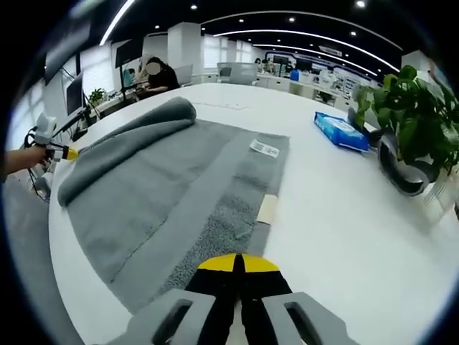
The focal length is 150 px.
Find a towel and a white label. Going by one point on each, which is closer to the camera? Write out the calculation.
Towel: at (158, 195), depth ≈ 16.5 cm
White label: at (265, 148), depth ≈ 24.5 cm
Comparison: 16.5 < 24.5
Closer to the camera: towel
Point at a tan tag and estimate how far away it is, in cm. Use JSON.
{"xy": [267, 208], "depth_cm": 15.8}
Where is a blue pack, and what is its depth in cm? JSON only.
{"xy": [343, 130], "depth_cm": 27.5}
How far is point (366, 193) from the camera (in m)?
0.178
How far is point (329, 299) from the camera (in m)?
0.085
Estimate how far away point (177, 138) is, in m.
0.271
